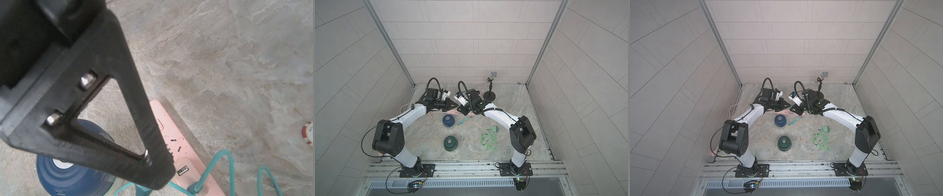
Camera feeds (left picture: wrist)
In terms of depth, which comes first from the camera: point [154, 138] or the dark blue grinder @ [74, 180]? Answer in a sentence. Point [154, 138] is closer.
Is point [252, 162] nearer to the point the photo was taken from than point [149, 73]? Yes or no? yes
What distance is point [16, 111] from the camera at, in meters? Tell me briefly. Somewhere near 0.069 m.
